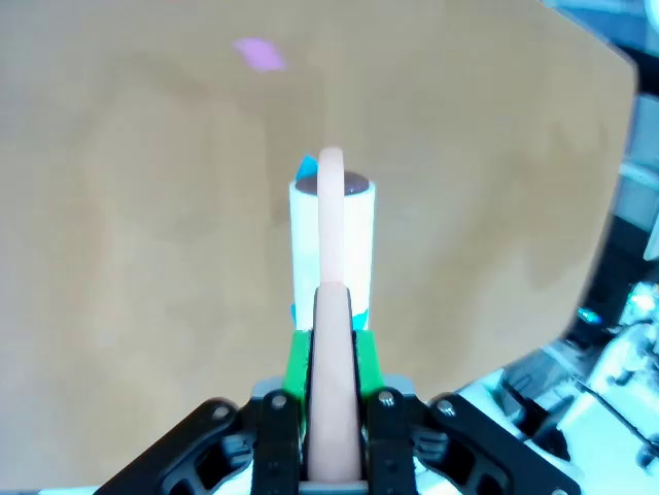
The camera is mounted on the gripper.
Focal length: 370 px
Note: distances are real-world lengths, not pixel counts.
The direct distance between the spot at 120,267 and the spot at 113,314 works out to 4.4 cm.
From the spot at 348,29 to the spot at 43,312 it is 33.6 cm.
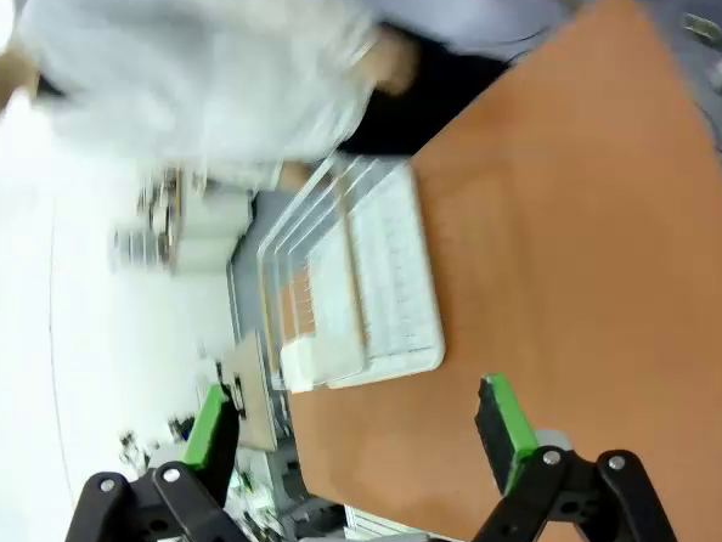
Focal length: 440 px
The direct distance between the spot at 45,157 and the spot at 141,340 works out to 187.2 cm.
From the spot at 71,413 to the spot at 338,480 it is 293.8 cm.
